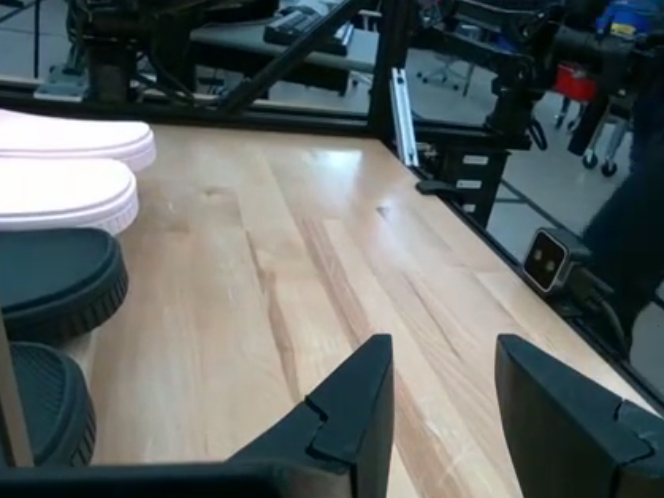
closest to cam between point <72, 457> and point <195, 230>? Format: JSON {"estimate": "point <72, 457>"}
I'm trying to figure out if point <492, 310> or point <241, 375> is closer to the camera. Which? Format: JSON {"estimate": "point <241, 375>"}
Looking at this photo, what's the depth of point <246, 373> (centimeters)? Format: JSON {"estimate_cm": 29.7}
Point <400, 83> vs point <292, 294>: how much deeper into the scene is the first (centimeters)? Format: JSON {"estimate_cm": 35.9}
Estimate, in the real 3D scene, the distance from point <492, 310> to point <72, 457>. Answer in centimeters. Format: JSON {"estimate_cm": 28.8}
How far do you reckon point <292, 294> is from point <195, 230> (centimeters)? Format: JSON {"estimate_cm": 11.5}
